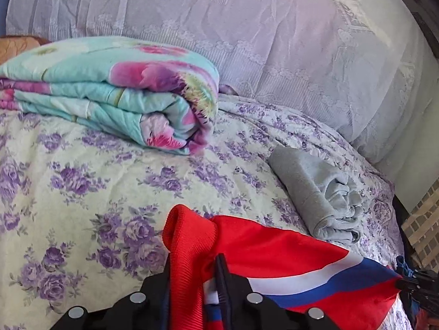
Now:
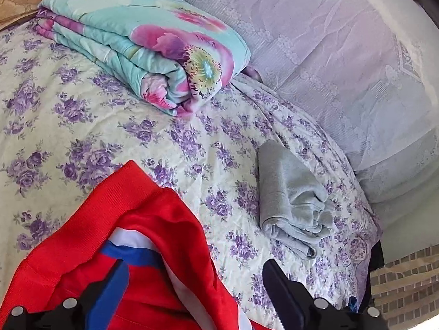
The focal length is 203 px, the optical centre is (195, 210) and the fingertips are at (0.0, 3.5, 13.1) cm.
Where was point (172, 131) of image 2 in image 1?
[196, 171]
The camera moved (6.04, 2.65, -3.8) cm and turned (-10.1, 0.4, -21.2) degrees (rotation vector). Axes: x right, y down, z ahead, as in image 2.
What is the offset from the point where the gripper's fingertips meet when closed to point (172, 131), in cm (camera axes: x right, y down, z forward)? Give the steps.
In image 1: (196, 171)
Lens distortion: small
Corrected for the turn = (196, 171) rotated by (10.1, -0.4, 21.2) degrees = (216, 136)
Parallax in x = 216 - 172 = 44 px
Pixels from centre = 216 - 195 = 21 px
Depth = (focal length * move right - pixels from centre * move ahead) / parallax = (203 * 6.04 - 21 * (-3.8)) / 44 = (1226.12 - (-79.8)) / 44 = 1305.92 / 44 = 29.7 cm
Right of the camera ~ -3.5 cm
Down from the camera ~ -12.2 cm
From the fingertips = (right, down, depth) - fingertips = (-3.5, -12.2, 29.7) - (0.0, 3.5, 13.1) = (-3.5, -15.7, 16.6) cm
If I closed now, would that point be between the fingertips? no
